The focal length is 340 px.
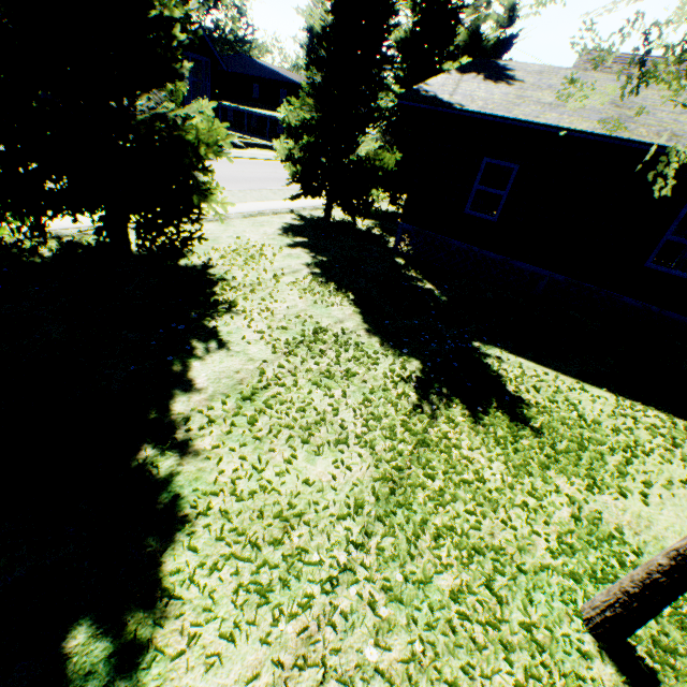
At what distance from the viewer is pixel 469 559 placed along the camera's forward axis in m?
3.54

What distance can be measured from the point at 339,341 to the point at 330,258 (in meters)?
4.87

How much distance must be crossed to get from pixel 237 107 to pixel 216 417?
52.8m

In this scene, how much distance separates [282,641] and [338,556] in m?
0.81

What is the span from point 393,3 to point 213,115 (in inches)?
266

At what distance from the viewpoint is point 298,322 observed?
7.00 metres

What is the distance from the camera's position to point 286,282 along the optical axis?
8.52 meters

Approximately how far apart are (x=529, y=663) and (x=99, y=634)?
136 inches

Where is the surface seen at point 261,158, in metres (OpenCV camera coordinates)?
(-6.63, -14.94, 27.72)

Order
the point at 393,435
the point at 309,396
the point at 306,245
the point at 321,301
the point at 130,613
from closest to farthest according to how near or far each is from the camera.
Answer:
the point at 130,613
the point at 393,435
the point at 309,396
the point at 321,301
the point at 306,245

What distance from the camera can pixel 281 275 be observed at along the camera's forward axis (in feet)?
29.0

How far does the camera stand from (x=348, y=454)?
4.41 meters

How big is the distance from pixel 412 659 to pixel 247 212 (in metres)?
13.4

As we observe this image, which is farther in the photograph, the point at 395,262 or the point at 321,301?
the point at 395,262

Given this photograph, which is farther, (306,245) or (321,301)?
(306,245)

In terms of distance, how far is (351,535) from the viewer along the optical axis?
3.53 metres

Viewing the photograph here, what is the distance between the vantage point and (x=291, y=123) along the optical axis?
38.9ft

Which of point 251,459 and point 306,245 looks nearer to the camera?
point 251,459

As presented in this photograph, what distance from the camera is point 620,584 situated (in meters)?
3.01

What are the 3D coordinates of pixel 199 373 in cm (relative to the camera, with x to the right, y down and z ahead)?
(-217, 44, 515)

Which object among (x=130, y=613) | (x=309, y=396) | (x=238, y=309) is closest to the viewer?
(x=130, y=613)

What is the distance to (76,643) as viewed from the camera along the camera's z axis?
2490 mm

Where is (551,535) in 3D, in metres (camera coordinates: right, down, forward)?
(2.42, 2.23, 4.00)
